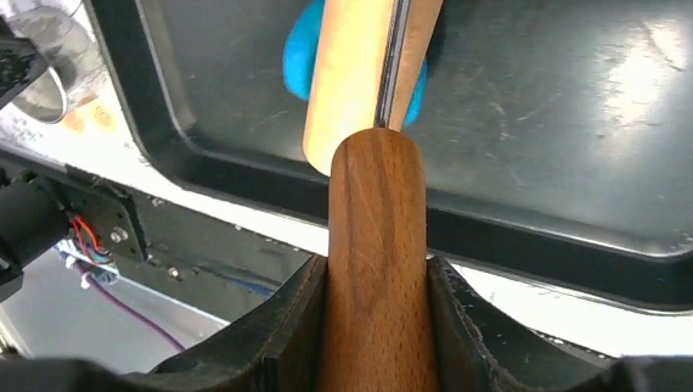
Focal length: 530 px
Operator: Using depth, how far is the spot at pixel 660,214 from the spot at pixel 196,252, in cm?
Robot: 33.7 centimetres
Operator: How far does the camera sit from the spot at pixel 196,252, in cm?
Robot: 43.5 centimetres
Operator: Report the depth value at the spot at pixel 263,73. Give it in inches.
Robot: 11.6 inches
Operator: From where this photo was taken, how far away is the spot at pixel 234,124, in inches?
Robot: 13.0 inches
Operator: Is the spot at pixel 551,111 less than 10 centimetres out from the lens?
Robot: no
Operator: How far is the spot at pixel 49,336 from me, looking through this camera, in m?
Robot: 0.742 metres
